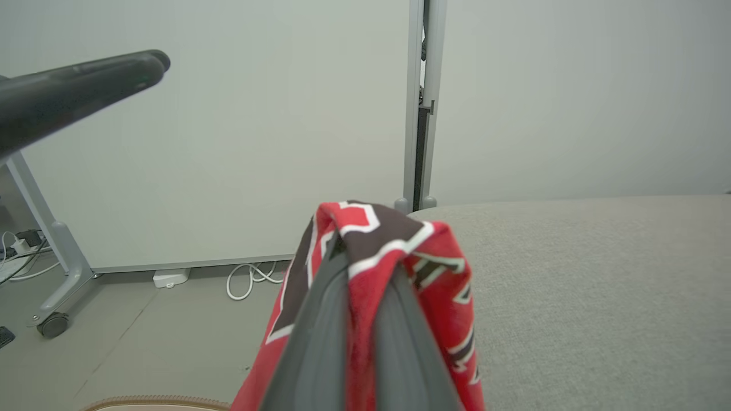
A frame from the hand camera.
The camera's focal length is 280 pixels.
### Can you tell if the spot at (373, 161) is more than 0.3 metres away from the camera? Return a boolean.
true

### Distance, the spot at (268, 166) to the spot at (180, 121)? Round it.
~0.22 metres

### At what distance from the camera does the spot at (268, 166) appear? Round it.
~0.72 metres

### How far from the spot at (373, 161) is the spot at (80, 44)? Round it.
~0.69 metres

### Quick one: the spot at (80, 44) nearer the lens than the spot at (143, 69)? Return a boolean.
false

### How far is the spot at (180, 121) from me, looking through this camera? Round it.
~0.65 metres

